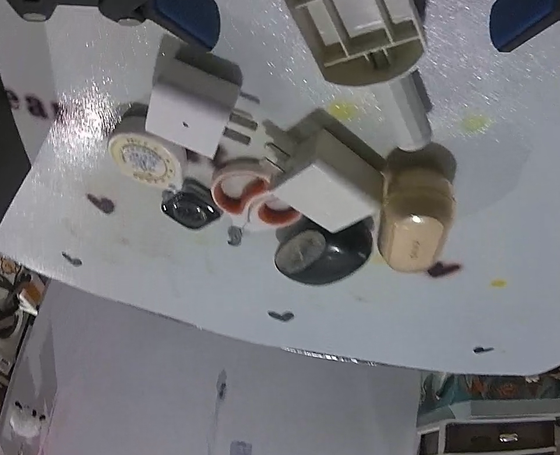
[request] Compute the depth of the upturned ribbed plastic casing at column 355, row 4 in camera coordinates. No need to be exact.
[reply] about 15 cm
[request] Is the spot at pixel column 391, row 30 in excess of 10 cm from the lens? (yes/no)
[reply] yes
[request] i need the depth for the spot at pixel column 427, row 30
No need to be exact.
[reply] about 17 cm
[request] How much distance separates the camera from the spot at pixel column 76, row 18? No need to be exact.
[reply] about 20 cm
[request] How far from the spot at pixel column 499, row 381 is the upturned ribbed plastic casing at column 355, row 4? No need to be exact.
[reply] about 97 cm
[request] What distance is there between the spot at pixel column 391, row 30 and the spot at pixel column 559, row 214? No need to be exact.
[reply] about 19 cm
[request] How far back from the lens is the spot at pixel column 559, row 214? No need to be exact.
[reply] about 25 cm
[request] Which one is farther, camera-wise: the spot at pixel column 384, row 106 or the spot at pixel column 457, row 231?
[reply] the spot at pixel column 457, row 231
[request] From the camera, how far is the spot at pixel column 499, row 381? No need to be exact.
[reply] about 87 cm
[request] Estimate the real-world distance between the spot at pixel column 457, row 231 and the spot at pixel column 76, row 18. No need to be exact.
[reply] about 28 cm
